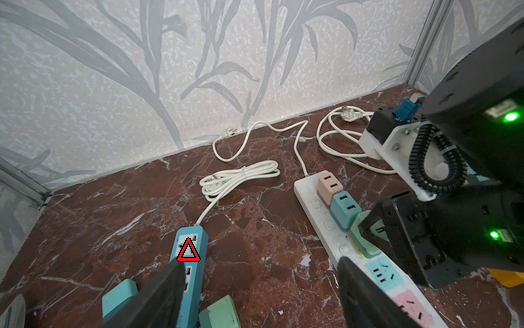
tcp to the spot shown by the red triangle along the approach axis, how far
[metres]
0.156
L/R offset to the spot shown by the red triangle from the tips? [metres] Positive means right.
-0.119
